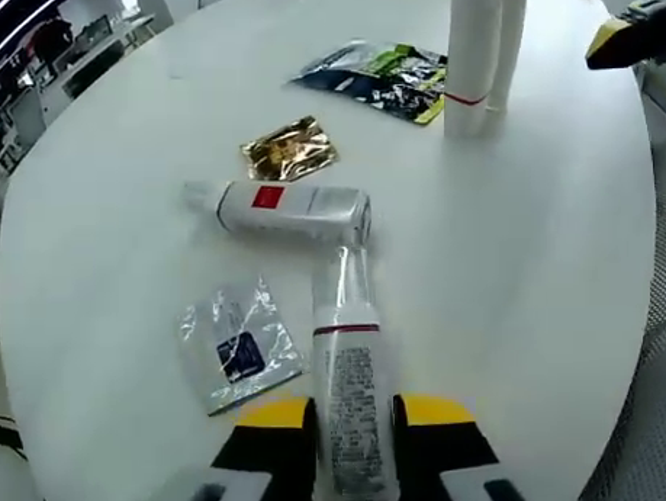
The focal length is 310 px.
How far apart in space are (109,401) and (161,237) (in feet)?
0.408

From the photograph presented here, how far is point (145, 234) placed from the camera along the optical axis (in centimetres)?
20.7

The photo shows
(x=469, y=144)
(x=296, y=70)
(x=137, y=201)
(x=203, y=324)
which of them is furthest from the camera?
(x=296, y=70)

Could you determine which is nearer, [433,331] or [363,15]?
[433,331]

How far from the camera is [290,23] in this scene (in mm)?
390

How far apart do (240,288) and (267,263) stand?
22mm

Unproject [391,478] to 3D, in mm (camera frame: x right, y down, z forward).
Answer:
(18, 75, 79)

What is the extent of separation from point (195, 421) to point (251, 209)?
12.0cm

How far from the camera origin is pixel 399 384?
0.130 m

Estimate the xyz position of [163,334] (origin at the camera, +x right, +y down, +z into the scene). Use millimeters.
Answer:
(-105, 51, 163)

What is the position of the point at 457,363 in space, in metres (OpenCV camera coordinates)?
(0.058, 0.054, 0.129)

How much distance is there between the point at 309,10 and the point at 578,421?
0.629 m

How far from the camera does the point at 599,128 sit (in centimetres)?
18.9

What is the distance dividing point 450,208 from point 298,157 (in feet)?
0.367

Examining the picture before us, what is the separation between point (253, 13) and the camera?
0.488m

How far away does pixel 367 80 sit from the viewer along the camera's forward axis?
0.251m

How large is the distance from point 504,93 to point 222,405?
0.287 meters

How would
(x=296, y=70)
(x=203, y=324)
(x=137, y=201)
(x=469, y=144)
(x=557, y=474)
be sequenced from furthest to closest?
(x=296, y=70), (x=137, y=201), (x=469, y=144), (x=203, y=324), (x=557, y=474)

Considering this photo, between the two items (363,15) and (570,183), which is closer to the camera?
(570,183)

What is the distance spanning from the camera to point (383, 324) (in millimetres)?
146

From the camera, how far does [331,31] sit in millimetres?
341

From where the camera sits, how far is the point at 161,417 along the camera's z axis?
137mm

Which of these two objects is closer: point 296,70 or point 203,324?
point 203,324
